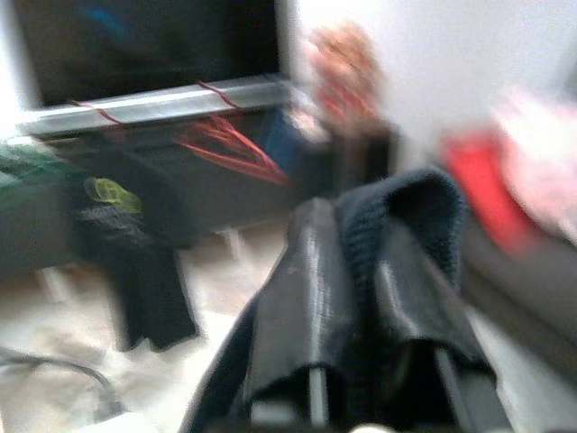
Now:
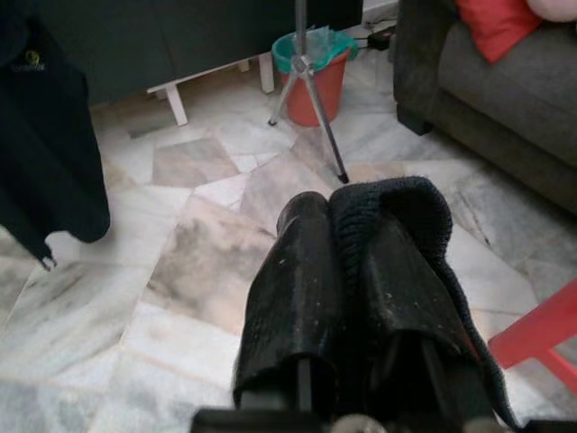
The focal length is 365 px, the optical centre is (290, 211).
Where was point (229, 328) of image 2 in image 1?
out of view
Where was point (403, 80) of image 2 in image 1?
hidden
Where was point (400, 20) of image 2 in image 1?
hidden
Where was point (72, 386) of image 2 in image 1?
out of view
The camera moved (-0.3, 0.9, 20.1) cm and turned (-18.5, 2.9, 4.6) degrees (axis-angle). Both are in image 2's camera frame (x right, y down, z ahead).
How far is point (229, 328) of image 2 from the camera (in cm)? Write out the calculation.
Same point in image 1: out of view, so can't triangulate
Depth: about 80.0 cm
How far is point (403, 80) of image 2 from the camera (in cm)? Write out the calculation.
Same point in image 1: hidden, so can't triangulate
Depth: about 111.8 cm
